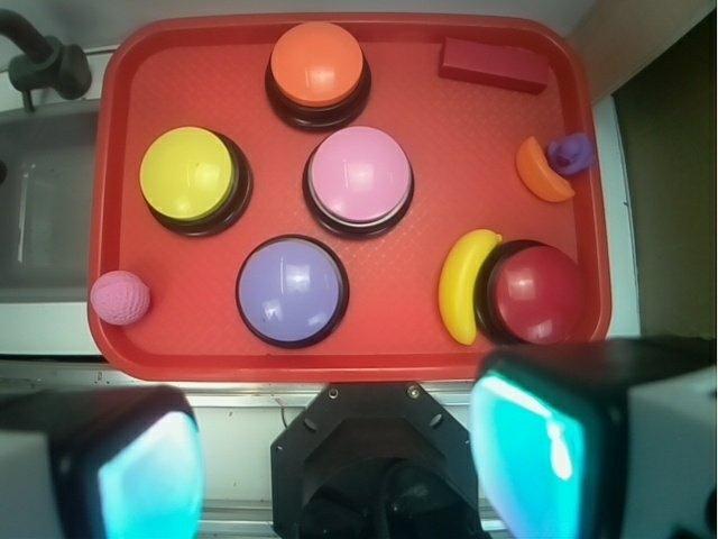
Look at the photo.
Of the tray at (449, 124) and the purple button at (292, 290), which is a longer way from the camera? the tray
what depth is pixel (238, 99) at I'd estimate 0.302 m.
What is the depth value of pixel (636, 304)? About 0.299 m from the camera.
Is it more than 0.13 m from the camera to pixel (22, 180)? Yep.
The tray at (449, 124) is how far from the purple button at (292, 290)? ~0.191 m
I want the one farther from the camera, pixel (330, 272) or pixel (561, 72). Pixel (561, 72) sits farther back.
